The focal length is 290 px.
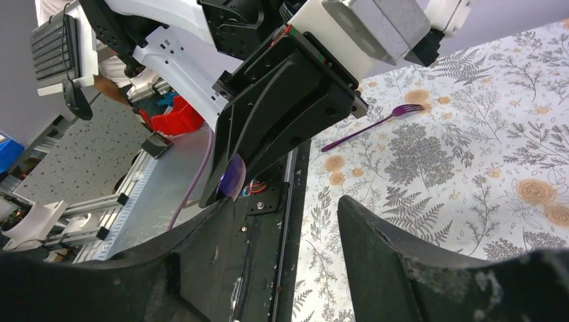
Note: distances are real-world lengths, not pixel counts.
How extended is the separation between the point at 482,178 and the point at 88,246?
2.890 ft

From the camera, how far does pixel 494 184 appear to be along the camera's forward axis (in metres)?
0.409

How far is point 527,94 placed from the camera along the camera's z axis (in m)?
0.482

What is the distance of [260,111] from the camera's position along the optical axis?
0.183 metres

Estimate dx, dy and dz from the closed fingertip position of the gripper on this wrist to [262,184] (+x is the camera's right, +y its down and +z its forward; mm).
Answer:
(-50, 24, 450)

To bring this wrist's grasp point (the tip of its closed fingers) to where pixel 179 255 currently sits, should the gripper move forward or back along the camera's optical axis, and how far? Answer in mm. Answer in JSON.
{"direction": "back", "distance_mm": 75}

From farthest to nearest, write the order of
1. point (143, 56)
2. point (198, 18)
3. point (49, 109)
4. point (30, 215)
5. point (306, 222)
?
point (49, 109) → point (30, 215) → point (306, 222) → point (143, 56) → point (198, 18)

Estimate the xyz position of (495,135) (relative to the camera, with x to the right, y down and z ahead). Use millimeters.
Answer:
(332, -45, 457)

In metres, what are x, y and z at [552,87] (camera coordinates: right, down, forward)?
(0.434, -0.126, 0.470)

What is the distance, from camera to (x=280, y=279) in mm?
458

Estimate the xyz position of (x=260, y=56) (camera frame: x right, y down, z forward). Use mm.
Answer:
(-17, -68, 183)

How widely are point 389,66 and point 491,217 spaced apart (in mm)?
439

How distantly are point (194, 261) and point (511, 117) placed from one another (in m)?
0.556

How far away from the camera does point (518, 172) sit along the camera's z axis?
40.6 centimetres

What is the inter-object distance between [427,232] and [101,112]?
2.488 metres

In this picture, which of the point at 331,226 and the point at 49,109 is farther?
the point at 49,109

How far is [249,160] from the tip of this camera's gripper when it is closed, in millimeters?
60

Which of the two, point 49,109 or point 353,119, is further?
point 49,109

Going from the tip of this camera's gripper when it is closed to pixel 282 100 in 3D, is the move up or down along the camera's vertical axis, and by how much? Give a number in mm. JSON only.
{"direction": "up", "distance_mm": 58}

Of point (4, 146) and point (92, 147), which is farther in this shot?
point (92, 147)

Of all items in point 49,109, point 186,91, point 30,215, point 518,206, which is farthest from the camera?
point 49,109

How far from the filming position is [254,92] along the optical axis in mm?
199

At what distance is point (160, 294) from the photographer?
0.064 m

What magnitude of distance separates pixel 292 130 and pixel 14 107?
7.662ft

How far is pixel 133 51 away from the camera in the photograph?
41.7 centimetres

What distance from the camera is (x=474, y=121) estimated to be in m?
0.493

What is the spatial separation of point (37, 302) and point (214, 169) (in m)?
0.185
